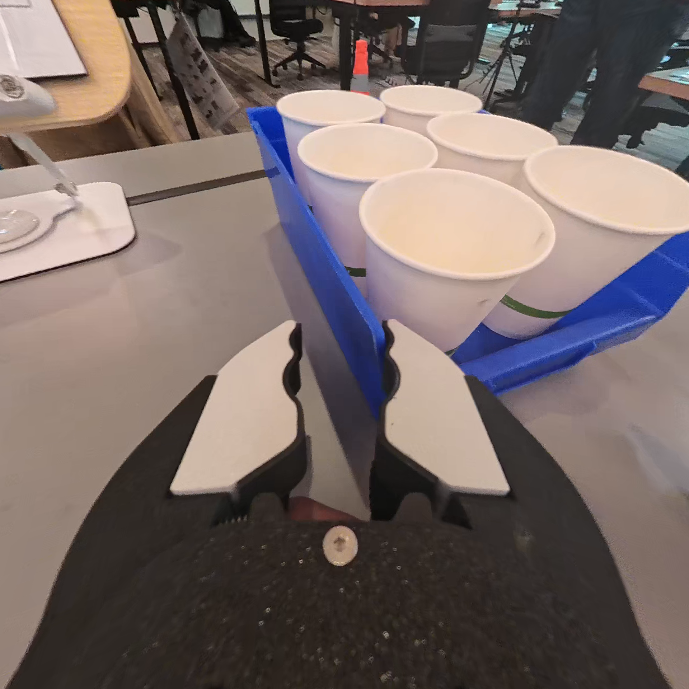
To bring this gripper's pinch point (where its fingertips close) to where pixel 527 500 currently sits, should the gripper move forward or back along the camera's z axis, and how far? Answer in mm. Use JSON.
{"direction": "back", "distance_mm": 84}

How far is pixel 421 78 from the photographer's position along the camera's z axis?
222.0cm

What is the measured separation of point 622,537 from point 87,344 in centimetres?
37.1

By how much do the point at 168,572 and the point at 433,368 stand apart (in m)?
0.081

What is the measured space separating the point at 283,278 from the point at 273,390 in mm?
208

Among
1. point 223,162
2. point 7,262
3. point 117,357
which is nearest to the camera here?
point 117,357

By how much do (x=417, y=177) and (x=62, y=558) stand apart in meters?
0.269

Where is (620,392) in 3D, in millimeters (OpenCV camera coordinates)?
(201, 35, 210)

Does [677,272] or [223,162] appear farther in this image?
[223,162]

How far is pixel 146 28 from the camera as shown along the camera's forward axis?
3835mm

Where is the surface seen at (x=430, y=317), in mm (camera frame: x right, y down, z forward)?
(43, -13, 145)

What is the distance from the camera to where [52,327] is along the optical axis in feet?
0.763

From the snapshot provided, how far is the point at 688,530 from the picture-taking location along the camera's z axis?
6.23 inches

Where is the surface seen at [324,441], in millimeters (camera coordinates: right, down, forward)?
(-12, 62, 184)

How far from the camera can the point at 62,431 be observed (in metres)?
0.182

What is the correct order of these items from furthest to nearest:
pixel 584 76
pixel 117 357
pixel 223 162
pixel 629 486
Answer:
1. pixel 584 76
2. pixel 223 162
3. pixel 117 357
4. pixel 629 486

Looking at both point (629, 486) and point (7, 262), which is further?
point (7, 262)

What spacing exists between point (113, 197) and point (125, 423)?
0.314 m

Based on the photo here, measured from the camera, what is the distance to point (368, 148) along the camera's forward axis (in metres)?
0.199

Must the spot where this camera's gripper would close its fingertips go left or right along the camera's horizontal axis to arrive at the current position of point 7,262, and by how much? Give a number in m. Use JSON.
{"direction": "left", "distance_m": 0.317}

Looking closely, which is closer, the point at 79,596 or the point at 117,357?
the point at 79,596

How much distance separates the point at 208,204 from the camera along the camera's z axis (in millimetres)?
355

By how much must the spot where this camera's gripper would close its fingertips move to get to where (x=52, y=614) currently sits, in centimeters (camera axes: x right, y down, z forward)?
(-4.4, 5.1, -9.9)

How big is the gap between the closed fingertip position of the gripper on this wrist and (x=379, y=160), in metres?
0.130

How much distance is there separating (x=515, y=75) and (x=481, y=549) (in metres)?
5.236

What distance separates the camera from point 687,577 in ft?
0.479

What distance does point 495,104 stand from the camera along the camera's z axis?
120.11 inches
